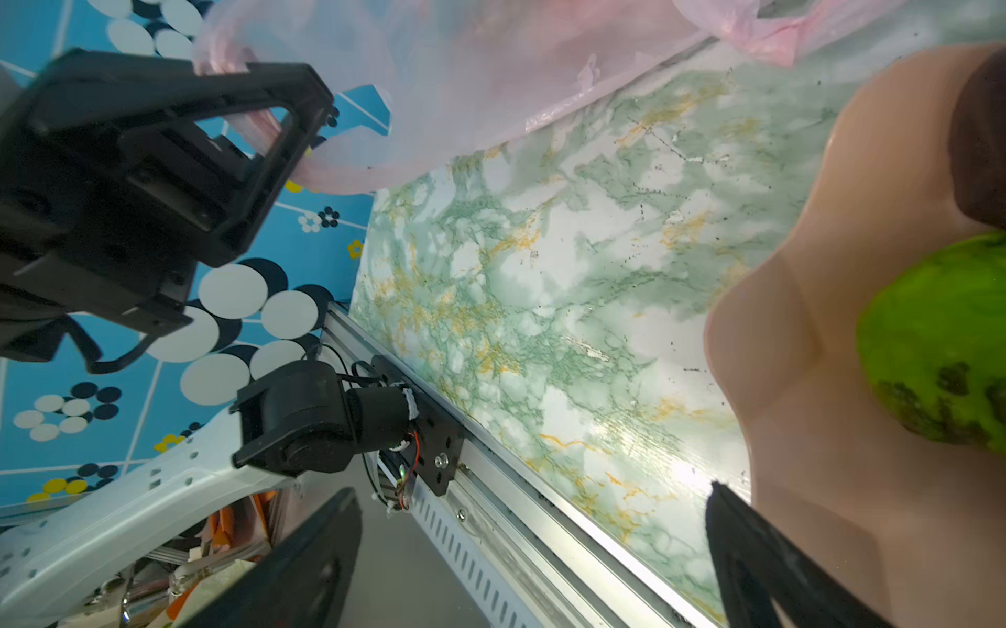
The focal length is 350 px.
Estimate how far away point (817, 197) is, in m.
0.14
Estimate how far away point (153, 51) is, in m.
0.42
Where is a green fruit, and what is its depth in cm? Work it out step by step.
Location: (930, 332)
Opposite edges: (931, 255), (931, 439)
Size in the image = 439 - 255 = 184 px
Real size ≈ 5.6 cm
Distance = focal length × real size / size in the image = 350 × 5.6 / 184 = 10.7 cm
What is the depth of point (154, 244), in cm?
14.4
